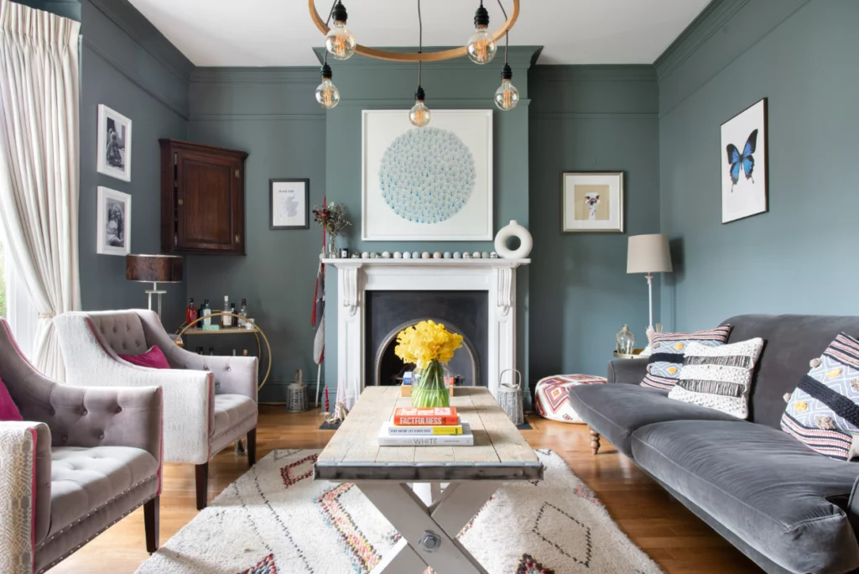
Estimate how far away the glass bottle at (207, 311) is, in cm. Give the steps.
Opposite edges: (206, 299), (206, 327)
Real size ≈ 24.4 cm
Size in pixels = 327 - 299 = 28 px
Focal length ≈ 500 px
Distance = focal length * real size / size in pixels = 500 * 24.4 / 28 = 435.7 cm
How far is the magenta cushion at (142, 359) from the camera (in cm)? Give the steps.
Opposite edges: (119, 356), (165, 356)
Real size ≈ 24.5 cm
Size in pixels = 165 - 119 = 46 px
Distance = focal length * real size / size in pixels = 500 * 24.5 / 46 = 266.3 cm
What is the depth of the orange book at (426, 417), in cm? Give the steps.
Opposite edges: (392, 417), (458, 417)
Real size ≈ 22.5 cm
Size in pixels = 458 - 392 = 66 px
Distance = focal length * real size / size in pixels = 500 * 22.5 / 66 = 170.5 cm
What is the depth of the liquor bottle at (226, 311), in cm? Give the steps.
Opposite edges: (227, 295), (227, 327)
Real size ≈ 27.8 cm
Size in pixels = 327 - 295 = 32 px
Distance = focal length * real size / size in pixels = 500 * 27.8 / 32 = 434.4 cm
